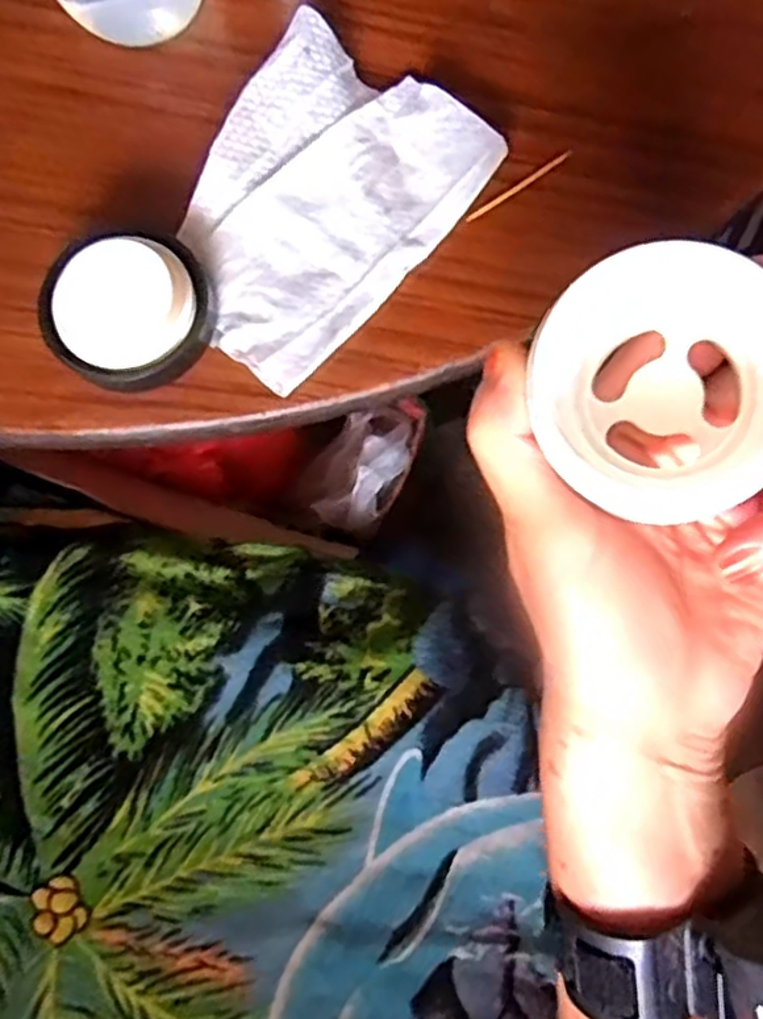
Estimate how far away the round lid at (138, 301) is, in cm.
30.9
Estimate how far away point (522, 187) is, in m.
0.34
